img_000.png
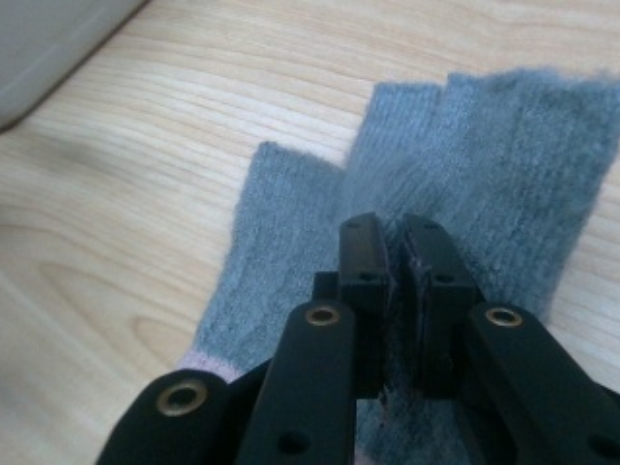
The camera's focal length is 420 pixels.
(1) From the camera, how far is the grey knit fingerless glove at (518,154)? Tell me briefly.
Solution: 91 mm, roughly.
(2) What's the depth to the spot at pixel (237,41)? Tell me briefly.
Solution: 207 mm from the camera.
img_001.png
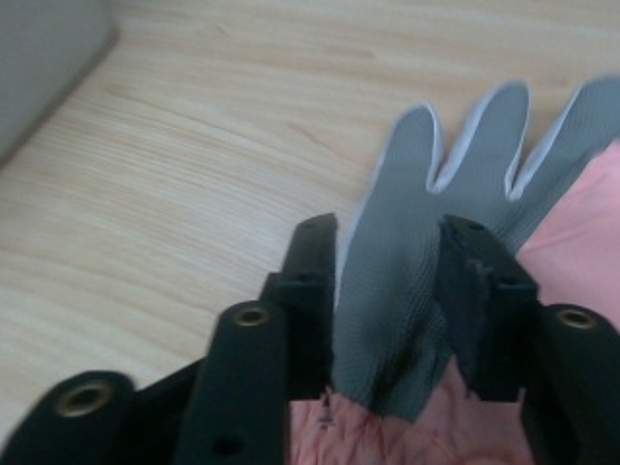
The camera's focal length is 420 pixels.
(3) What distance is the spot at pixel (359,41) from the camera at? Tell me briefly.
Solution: I'd say 231 mm.
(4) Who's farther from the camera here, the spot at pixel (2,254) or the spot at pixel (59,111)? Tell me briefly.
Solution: The spot at pixel (59,111).
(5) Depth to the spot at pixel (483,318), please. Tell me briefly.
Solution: Around 72 mm.
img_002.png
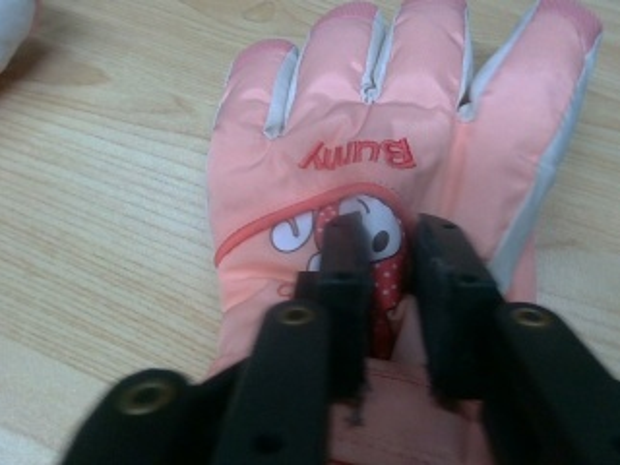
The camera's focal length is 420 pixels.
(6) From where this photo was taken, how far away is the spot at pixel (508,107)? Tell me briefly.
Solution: It's roughly 108 mm from the lens.
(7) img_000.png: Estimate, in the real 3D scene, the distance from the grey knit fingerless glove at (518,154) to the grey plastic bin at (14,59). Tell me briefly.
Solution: About 215 mm, straight-line.
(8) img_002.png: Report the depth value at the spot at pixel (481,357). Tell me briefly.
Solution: About 74 mm from the camera.
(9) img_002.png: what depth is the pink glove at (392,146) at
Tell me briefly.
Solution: It's roughly 99 mm from the lens.
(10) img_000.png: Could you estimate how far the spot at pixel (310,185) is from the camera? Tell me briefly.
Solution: 109 mm, roughly.
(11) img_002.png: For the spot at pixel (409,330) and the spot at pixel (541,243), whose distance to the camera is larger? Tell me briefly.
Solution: Probably the spot at pixel (541,243).
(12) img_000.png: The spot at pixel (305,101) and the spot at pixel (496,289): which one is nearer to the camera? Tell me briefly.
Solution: The nearer one is the spot at pixel (496,289).
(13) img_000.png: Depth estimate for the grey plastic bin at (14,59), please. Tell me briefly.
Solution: 197 mm.
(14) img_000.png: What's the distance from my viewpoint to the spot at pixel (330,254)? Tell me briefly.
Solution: Its depth is about 100 mm.
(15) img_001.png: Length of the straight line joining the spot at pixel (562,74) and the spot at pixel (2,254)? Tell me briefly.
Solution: Looks like 277 mm.
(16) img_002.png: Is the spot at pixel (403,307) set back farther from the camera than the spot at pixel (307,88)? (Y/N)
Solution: N.
